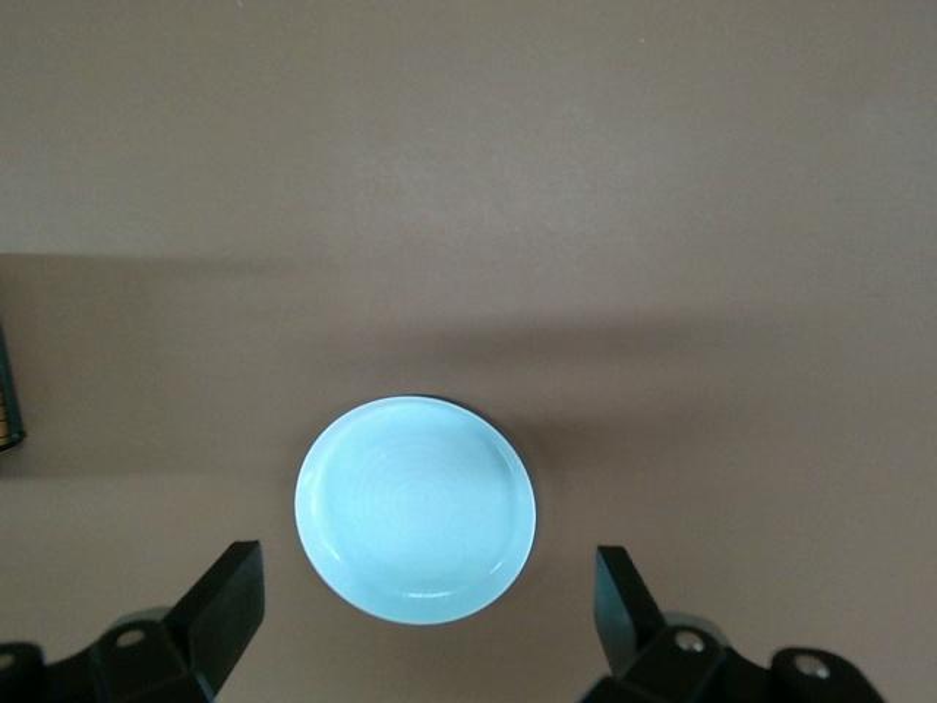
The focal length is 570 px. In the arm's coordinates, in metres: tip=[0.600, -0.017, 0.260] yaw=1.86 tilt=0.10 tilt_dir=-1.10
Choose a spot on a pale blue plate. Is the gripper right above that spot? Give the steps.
Pale blue plate: pixel (417, 511)
Going straight down, the gripper lands at: (487, 386)
Gap right in the picture: about -0.055 m
Gap up in the picture: about -0.101 m
Picture right, in the arm's axes = (cos(yaw), sin(yaw)) = (cos(1.86), sin(1.86)) = (-0.285, 0.958)
Picture up, in the arm's axes = (-sin(yaw), cos(yaw)) = (-0.958, -0.285)
Move = gap right * picture right + gap up * picture up = -0.055 * (-0.285, 0.958) + (-0.101) * (-0.958, -0.285) = (0.112, -0.024) m
Target = tip + move = (0.600, -0.017) + (0.112, -0.024) = (0.712, -0.041) m
Length of the move = sqrt(0.112^2 + (-0.024)^2) = 0.115 m
Lined up (within 0.02 m)? 0.115 >= 0.02, so no
